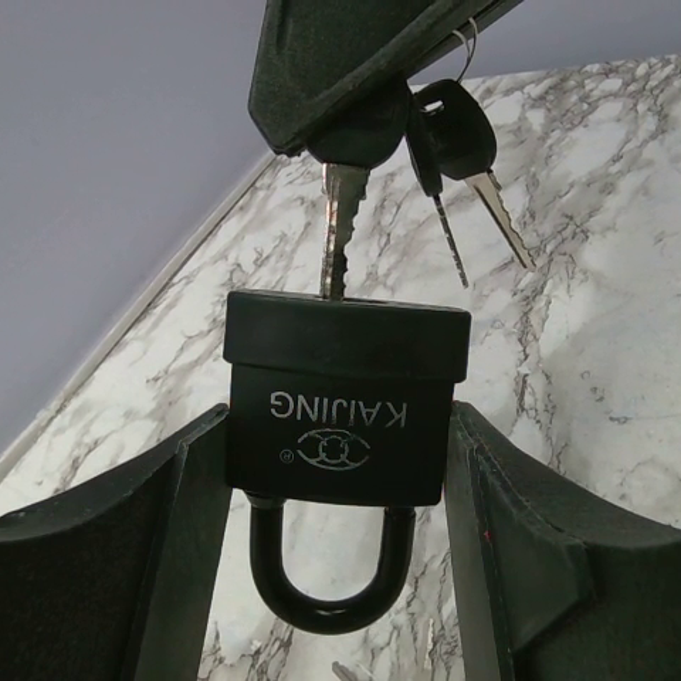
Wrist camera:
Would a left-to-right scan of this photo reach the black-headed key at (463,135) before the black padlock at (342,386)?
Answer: no
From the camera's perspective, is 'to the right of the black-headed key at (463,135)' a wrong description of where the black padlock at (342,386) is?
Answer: yes
